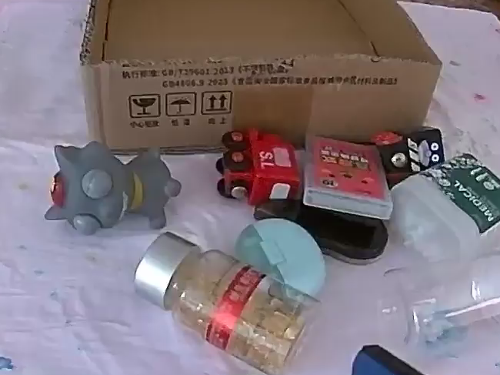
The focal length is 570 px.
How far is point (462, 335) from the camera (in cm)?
30.4
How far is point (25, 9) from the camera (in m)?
0.547
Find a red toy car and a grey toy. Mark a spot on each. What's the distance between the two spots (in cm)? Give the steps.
Red toy car: at (259, 171), depth ≈ 35.7 cm
Grey toy: at (97, 188), depth ≈ 31.8 cm
Offset across the image ≈ 9.8 cm
Depth offset = 35.7 - 31.8 = 3.9 cm
Straight-line distance = √(offset across the image² + depth offset²) = √(9.8² + 3.9²) = 10.5 cm
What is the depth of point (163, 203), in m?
0.350
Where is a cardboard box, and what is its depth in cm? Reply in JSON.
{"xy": [204, 38], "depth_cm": 49.6}
